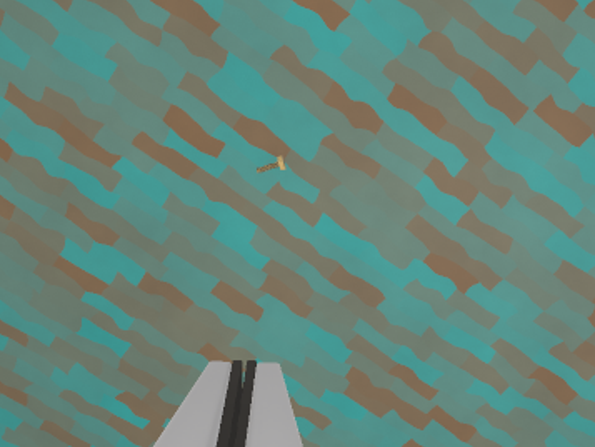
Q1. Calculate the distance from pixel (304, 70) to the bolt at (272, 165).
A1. 2.6 in

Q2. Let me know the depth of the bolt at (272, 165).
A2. 15.7 in

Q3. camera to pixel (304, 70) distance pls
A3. 15.1 in

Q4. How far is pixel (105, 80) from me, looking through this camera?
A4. 15.3 in

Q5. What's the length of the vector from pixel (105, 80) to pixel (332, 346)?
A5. 9.9 in

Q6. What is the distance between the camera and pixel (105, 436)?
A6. 18.8 in

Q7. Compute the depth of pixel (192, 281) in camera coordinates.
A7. 17.0 in

